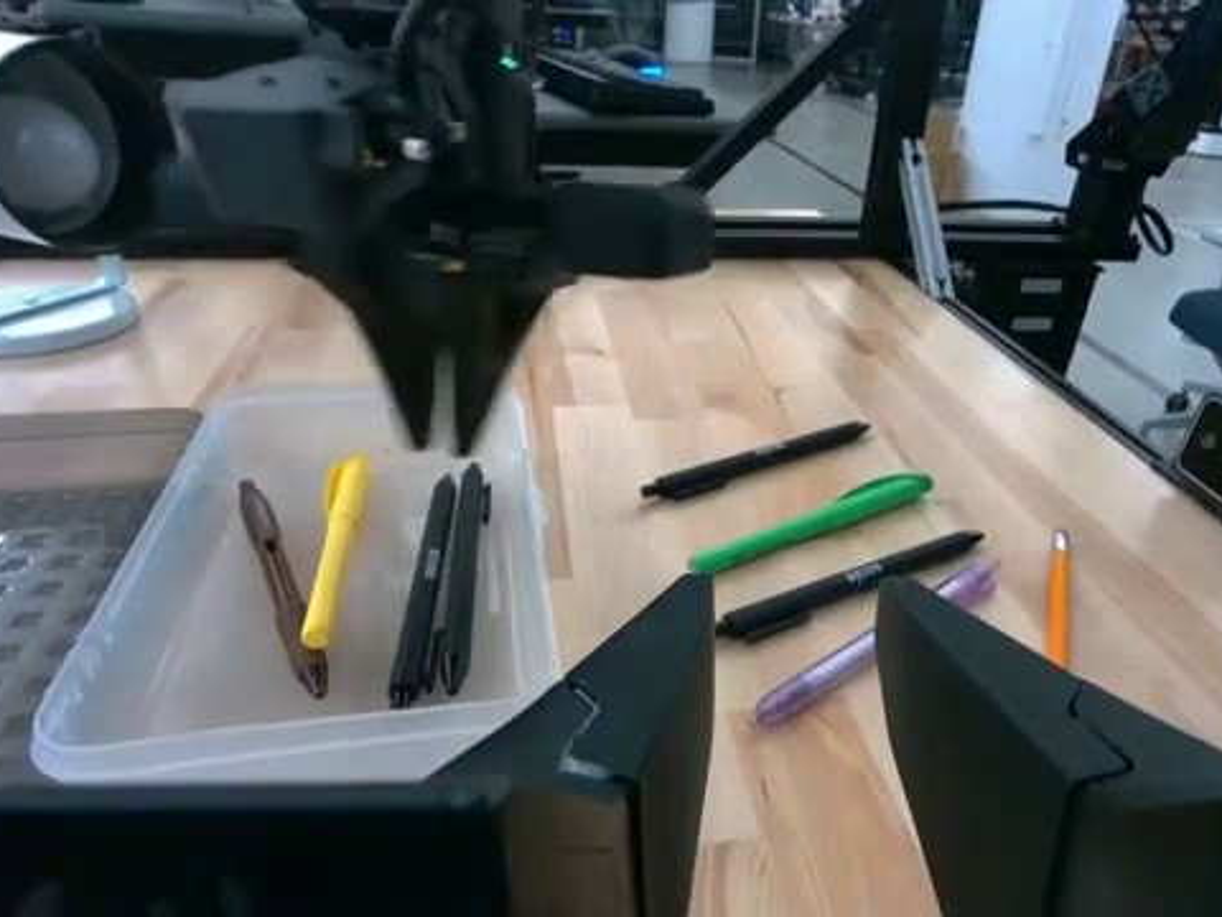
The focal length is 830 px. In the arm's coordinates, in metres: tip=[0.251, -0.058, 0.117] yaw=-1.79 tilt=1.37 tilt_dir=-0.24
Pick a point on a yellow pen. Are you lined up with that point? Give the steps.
Yellow pen: at (337, 551)
Going straight down, the gripper lands: below the image
Offset right in the image ≈ -0.151 m
Offset up in the image ≈ 0.172 m
Image right, in the arm's axes = (cos(yaw), sin(yaw)) = (cos(-1.79), sin(-1.79)) = (-0.217, -0.976)
Image up, in the arm's axes = (-sin(yaw), cos(yaw)) = (0.976, -0.217)
Move = offset right * image right + offset up * image up = -0.151 * (-0.217, -0.976) + 0.172 * (0.976, -0.217) = (0.201, 0.110) m
New position = tip + move = (0.251, -0.058) + (0.201, 0.110) = (0.452, 0.052) m
Distance to move = sqrt(0.201^2 + 0.110^2) = 0.229 m
Lined up (within 0.02 m)? 0.229 >= 0.02, so no
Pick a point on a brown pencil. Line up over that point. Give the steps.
Brown pencil: at (283, 587)
Going straight down, the gripper lands: below the image
Offset right in the image ≈ -0.169 m
Offset up in the image ≈ 0.161 m
Image right, in the arm's axes = (cos(yaw), sin(yaw)) = (cos(-1.79), sin(-1.79)) = (-0.217, -0.976)
Image up, in the arm's axes = (-sin(yaw), cos(yaw)) = (0.976, -0.217)
Move = offset right * image right + offset up * image up = -0.169 * (-0.217, -0.976) + 0.161 * (0.976, -0.217) = (0.194, 0.130) m
New position = tip + move = (0.251, -0.058) + (0.194, 0.130) = (0.445, 0.072) m
Distance to move = sqrt(0.194^2 + 0.130^2) = 0.234 m
Lined up before moving (within 0.02 m)? 0.234 >= 0.02, so no
